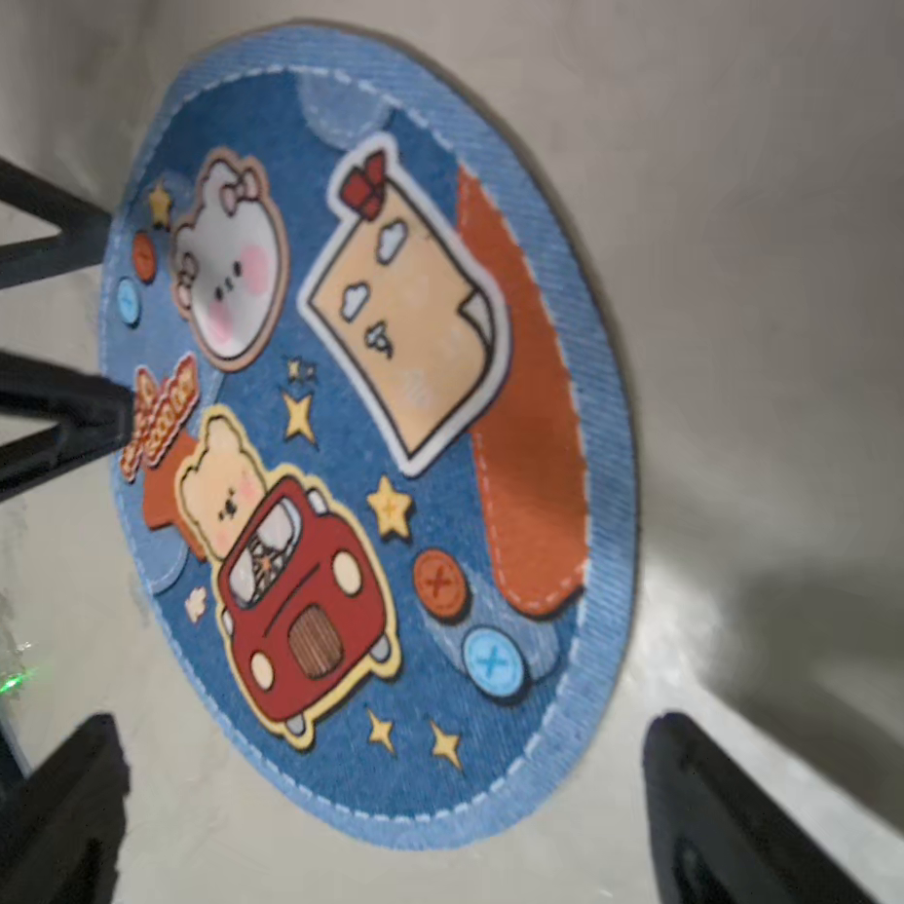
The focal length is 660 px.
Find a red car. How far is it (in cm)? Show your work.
Position in the image: (302, 589)
Opposite edges: (239, 538), (359, 681)
Apparent size = sqrt((359 - 239)^2 + (681 - 538)^2) = 187 px
Actual size ≈ 5.1 cm
Depth = focal length * actual size / apparent size = 660 * 5.1 / 187 = 18.0 cm
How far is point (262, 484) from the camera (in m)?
0.18
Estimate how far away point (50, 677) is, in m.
0.31
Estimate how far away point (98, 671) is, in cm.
26.9
